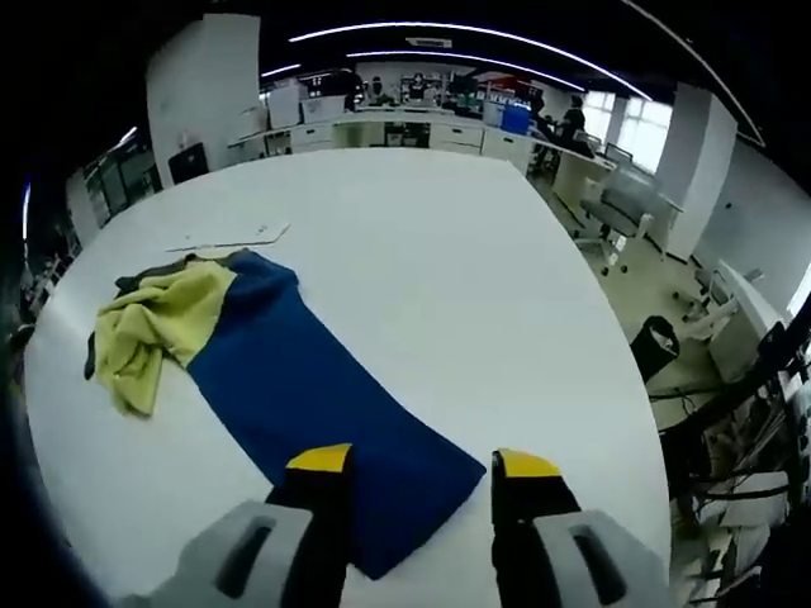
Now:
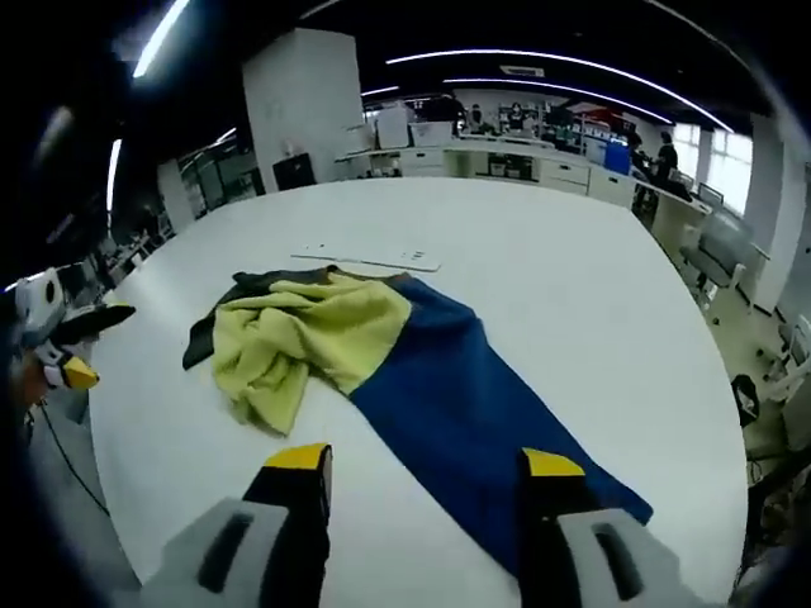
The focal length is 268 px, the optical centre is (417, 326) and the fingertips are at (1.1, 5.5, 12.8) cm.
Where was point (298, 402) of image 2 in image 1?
[155, 384]
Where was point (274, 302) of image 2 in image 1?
[134, 297]
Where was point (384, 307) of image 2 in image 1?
[210, 282]
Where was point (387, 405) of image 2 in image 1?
[212, 373]
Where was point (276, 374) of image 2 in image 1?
[138, 361]
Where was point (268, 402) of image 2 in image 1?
[133, 388]
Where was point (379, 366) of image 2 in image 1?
[209, 338]
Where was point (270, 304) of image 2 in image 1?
[131, 300]
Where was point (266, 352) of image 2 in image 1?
[128, 343]
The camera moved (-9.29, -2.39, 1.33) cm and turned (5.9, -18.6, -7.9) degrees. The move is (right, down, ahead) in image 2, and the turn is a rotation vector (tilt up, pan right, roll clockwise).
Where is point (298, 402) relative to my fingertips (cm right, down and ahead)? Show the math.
In image 1: (155, 384)
Lens distortion: too large to triangulate
Depth by eye ≈ 22.0 cm
Right of the camera ≈ -10.9 cm
Down from the camera ≈ 6.9 cm
From the fingertips = (right, down, depth) - fingertips = (-10.9, 6.9, 22.0) - (1.1, 5.5, 12.8) = (-12.0, 1.4, 9.2) cm
If I closed now, would that point be between the fingertips? no
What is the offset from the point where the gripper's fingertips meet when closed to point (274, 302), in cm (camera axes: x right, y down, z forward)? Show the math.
In image 1: (134, 297)
Lens distortion: too large to triangulate
Depth by eye ≈ 25.3 cm
Right of the camera ≈ -15.1 cm
Down from the camera ≈ -2.6 cm
From the fingertips = (right, down, depth) - fingertips = (-15.1, -2.6, 25.3) - (1.1, 5.5, 12.8) = (-16.2, -8.1, 12.5) cm
If I closed now, would that point be between the fingertips? no
